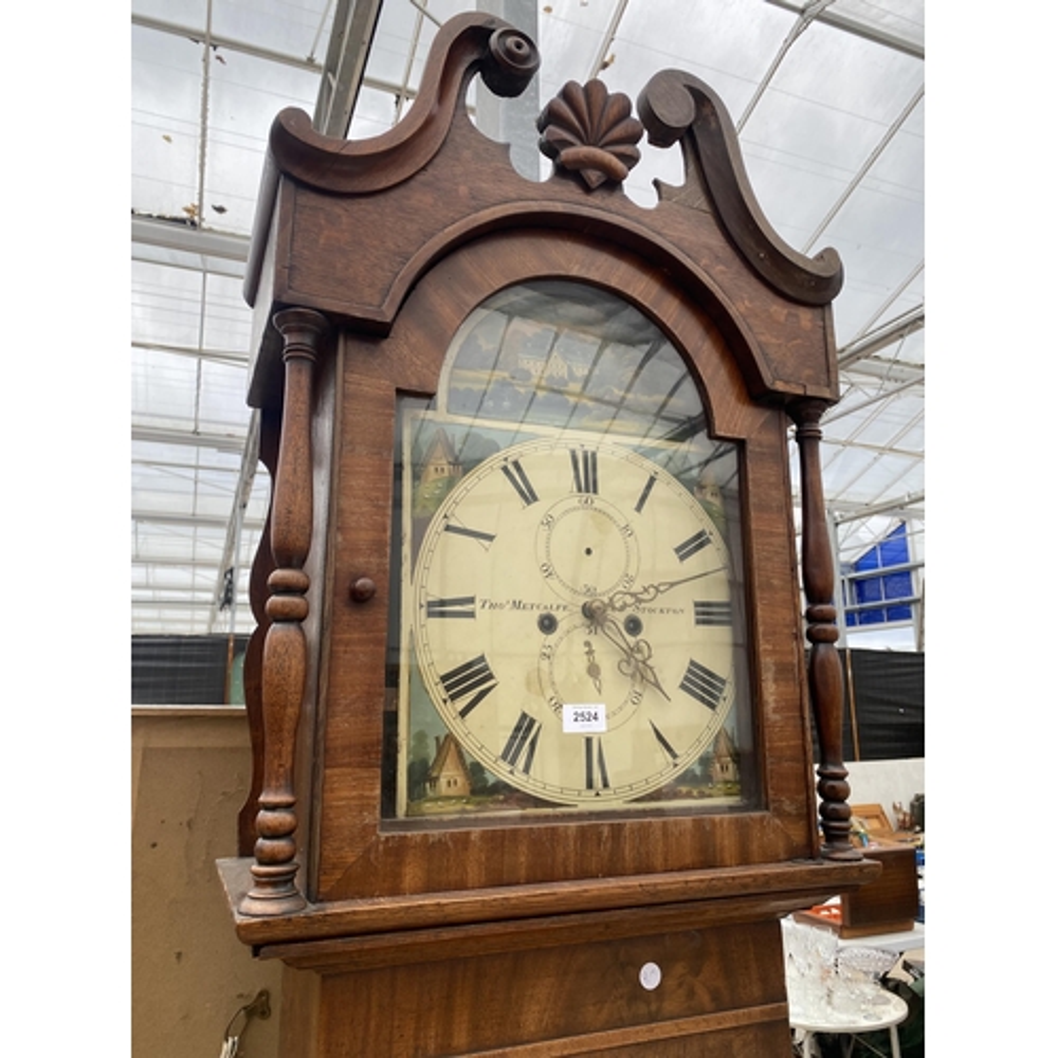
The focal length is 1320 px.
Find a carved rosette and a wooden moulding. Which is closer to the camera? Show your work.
Carved rosette: at (591, 132), depth ≈ 120.9 cm
Wooden moulding: at (549, 904), depth ≈ 103.7 cm
Compare the depths: 103.7 < 120.9
Closer to the camera: wooden moulding
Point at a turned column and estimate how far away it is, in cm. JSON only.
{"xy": [286, 623], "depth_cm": 102.5}
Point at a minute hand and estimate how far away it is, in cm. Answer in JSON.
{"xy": [654, 591], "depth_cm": 119.0}
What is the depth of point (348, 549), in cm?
105.3
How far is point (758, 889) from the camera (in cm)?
111.1
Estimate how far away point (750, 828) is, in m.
1.141
